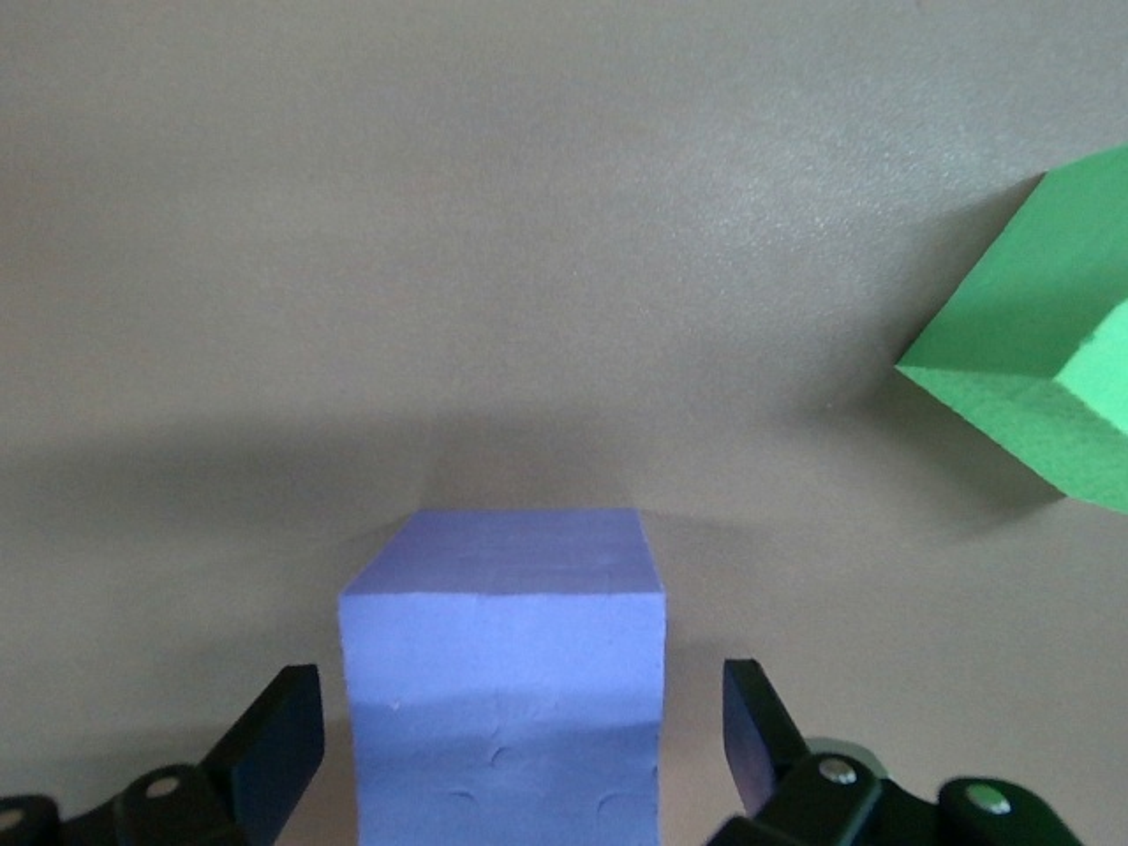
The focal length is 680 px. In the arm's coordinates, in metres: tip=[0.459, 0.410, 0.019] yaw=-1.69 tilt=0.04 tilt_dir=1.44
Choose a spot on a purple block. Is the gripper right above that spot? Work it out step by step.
Purple block: at (503, 633)
Spot straight below the gripper: (523, 673)
Gap right in the picture ≈ 0.002 m
Gap up in the picture ≈ 0.027 m
Picture right, in the arm's axes = (cos(yaw), sin(yaw)) = (cos(-1.69), sin(-1.69)) = (-0.119, -0.993)
Picture up, in the arm's axes = (-sin(yaw), cos(yaw)) = (0.993, -0.119)
Move = gap right × picture right + gap up × picture up = 0.002 × (-0.119, -0.993) + 0.027 × (0.993, -0.119) = (0.027, -0.005) m
Goal = tip + move = (0.459, 0.410) + (0.027, -0.005) = (0.486, 0.405) m
Length of the move = √(0.027² + (-0.005)²) = 0.027 m
Lined up (within 0.02 m)? 0.027 ≥ 0.02, so no
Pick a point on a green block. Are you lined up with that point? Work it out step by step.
Green block: at (1024, 351)
Spot straight below the gripper: (523, 673)
Gap right in the picture ≈ 0.101 m
Gap up in the picture ≈ 0.076 m
Picture right, in the arm's axes = (cos(yaw), sin(yaw)) = (cos(-1.69), sin(-1.69)) = (-0.119, -0.993)
Picture up, in the arm's axes = (-sin(yaw), cos(yaw)) = (0.993, -0.119)
Move = gap right × picture right + gap up × picture up = 0.101 × (-0.119, -0.993) + 0.076 × (0.993, -0.119) = (0.063, -0.109) m
Goal = tip + move = (0.459, 0.410) + (0.063, -0.109) = (0.522, 0.301) m
Length of the move = √(0.063² + (-0.109)²) = 0.126 m
Lined up (within 0.02 m)? 0.126 ≥ 0.02, so no
